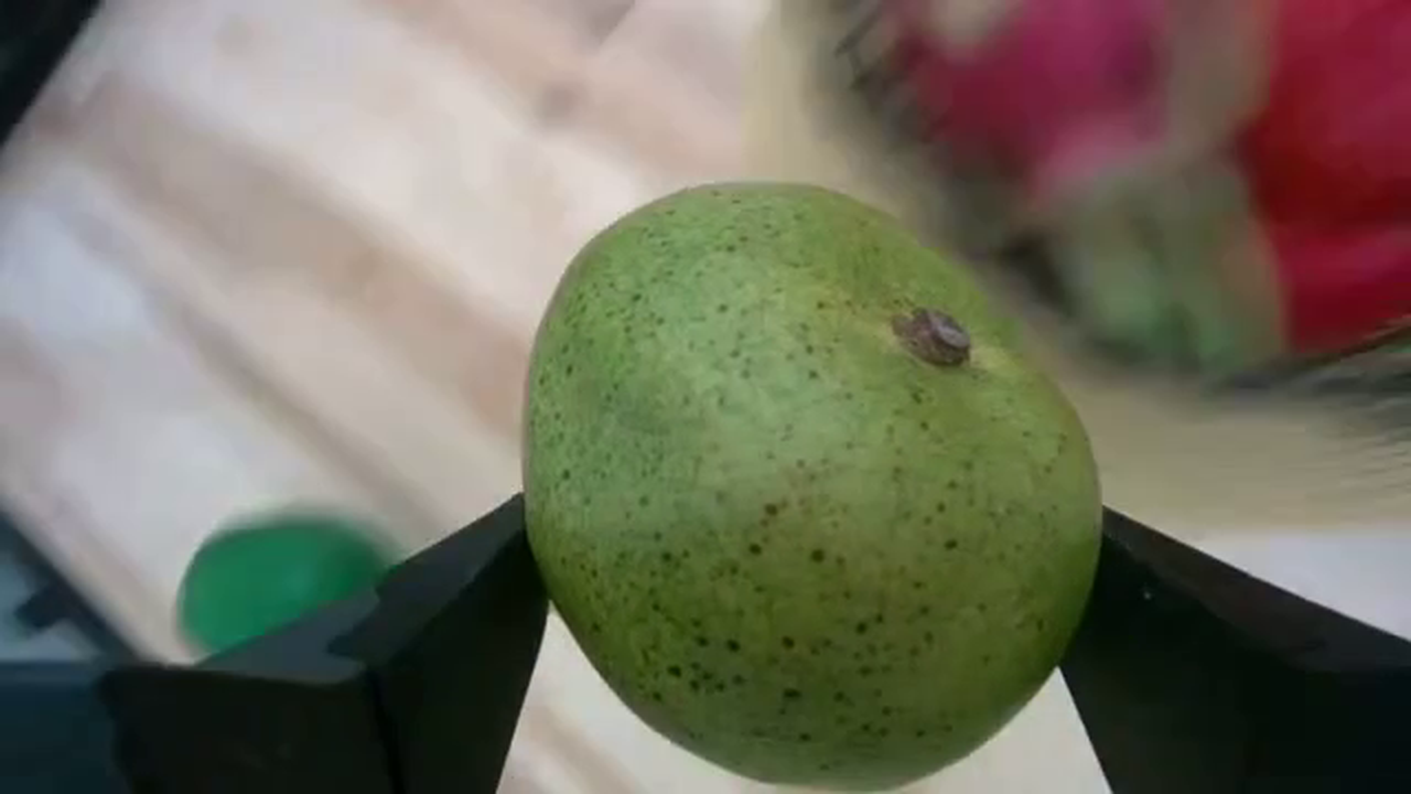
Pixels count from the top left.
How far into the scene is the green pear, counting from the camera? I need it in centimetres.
Roughly 6.5cm.
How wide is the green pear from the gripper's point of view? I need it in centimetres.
Roughly 6.2cm.
